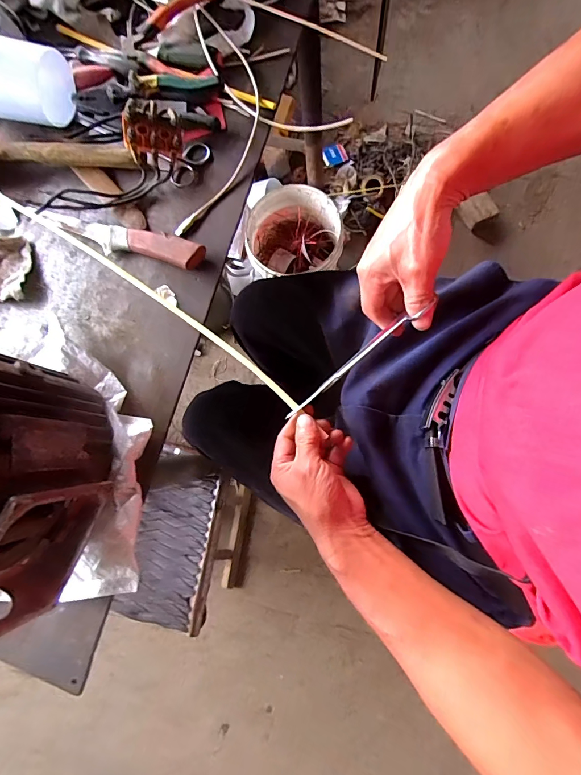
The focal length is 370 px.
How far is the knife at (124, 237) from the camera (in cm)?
43.4
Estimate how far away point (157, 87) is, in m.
0.440
